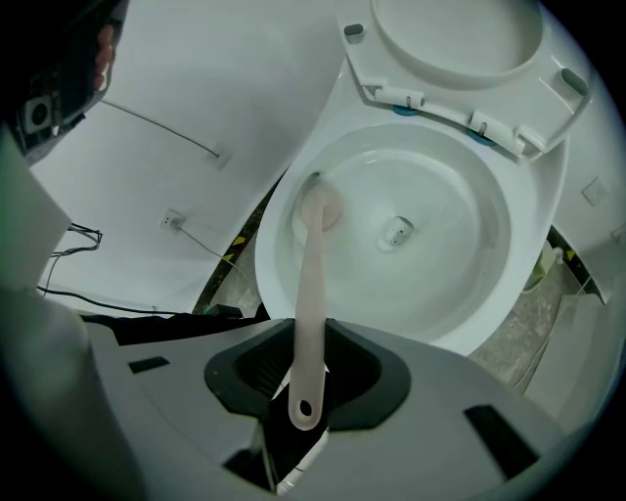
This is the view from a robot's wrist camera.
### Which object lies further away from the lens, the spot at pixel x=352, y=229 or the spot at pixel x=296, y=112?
The spot at pixel x=296, y=112.

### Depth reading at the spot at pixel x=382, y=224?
Roughly 38.5 centimetres.

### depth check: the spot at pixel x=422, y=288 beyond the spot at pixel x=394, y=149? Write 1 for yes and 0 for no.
0

